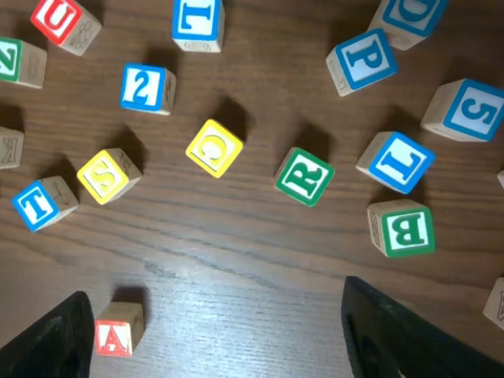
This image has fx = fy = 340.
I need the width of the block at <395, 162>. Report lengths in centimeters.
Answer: About 3.8 cm.
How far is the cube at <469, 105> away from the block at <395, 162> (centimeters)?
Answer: My estimate is 5.3 cm.
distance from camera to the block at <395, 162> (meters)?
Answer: Maybe 0.214 m.
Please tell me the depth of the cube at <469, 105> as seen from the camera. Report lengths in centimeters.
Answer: 20.3 cm, roughly.
